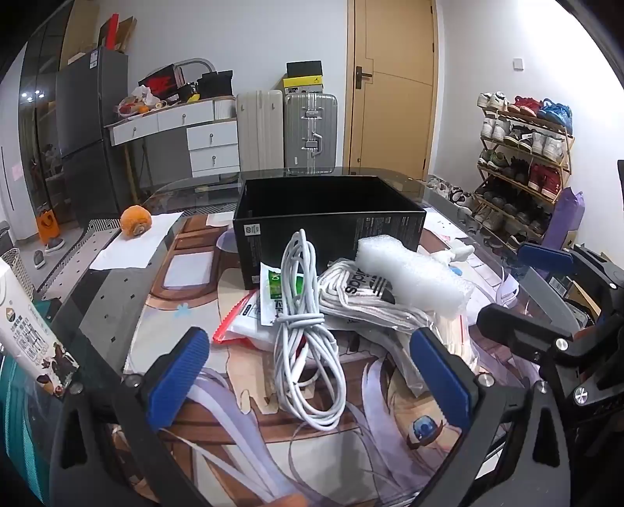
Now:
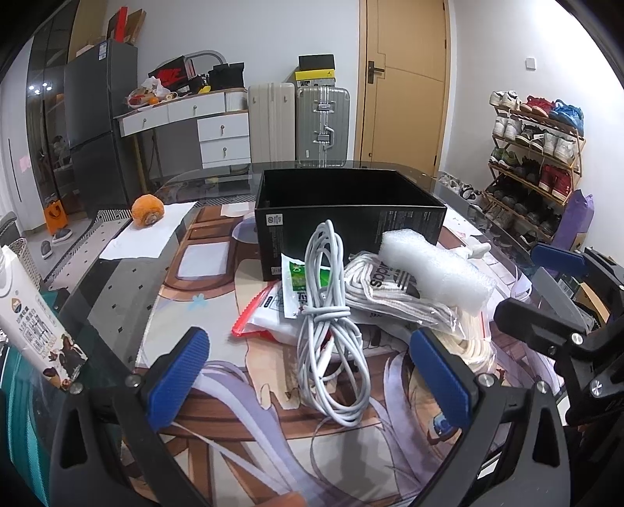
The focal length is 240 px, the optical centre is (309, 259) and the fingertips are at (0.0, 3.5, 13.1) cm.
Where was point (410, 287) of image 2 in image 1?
[386, 293]
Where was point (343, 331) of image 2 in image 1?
[317, 338]
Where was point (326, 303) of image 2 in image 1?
[300, 310]
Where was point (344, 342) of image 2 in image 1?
[319, 348]
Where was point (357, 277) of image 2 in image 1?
[333, 284]
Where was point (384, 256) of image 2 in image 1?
[360, 263]
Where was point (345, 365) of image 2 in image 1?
[322, 371]
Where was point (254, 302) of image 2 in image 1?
[234, 310]
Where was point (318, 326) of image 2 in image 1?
[292, 333]
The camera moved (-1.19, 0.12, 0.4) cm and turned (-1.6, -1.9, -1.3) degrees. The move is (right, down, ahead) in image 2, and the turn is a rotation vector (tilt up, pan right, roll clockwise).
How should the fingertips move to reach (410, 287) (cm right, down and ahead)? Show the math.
Match in image 1: (386, 293)
Lens distortion: too large to triangulate
Depth ≈ 15.5 cm
Right of the camera ≈ 7.0 cm
Down from the camera ≈ 1.9 cm
From the fingertips = (right, down, depth) − fingertips = (7.0, 1.9, 15.5) − (0.0, 3.5, 13.1) = (7.0, -1.6, 2.4) cm
If I closed now, would that point be between the fingertips? no
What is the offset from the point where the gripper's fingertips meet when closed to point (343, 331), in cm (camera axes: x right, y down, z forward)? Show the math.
Match in image 1: (317, 338)
Lens distortion: small
Corrected for the turn = (317, 338) rotated by (1.6, 1.9, 1.3) degrees = (323, 331)
Shift in x = 323 − 343 = -20 px
Pixels from centre = 323 − 309 = 14 px
Depth = (focal length × move right − pixels from centre × move ahead) / shift = (240 × (-1.19) − 14 × 0.4) / (-20) = (-285.6 − 5.6) / (-20) = -291.2 / (-20) = 14.6 cm
Right of the camera ≈ 2.1 cm
Down from the camera ≈ 4.6 cm
From the fingertips = (right, down, depth) − fingertips = (2.1, 4.6, 14.6) − (0.0, 3.5, 13.1) = (2.1, 1.1, 1.5) cm
If I closed now, would that point be between the fingertips? maybe
